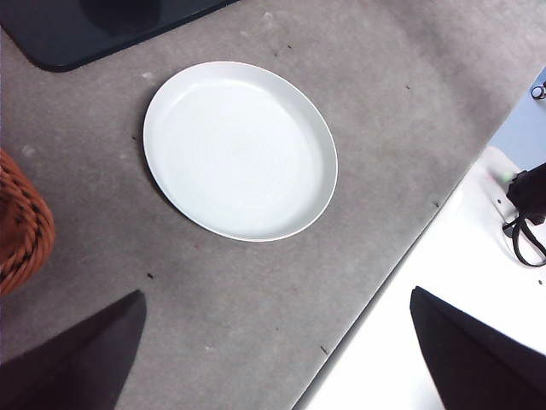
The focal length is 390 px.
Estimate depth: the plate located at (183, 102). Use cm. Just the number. 36.6
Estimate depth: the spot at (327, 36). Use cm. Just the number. 48.3
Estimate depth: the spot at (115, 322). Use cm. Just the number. 10.2
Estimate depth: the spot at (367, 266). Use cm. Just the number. 38.5
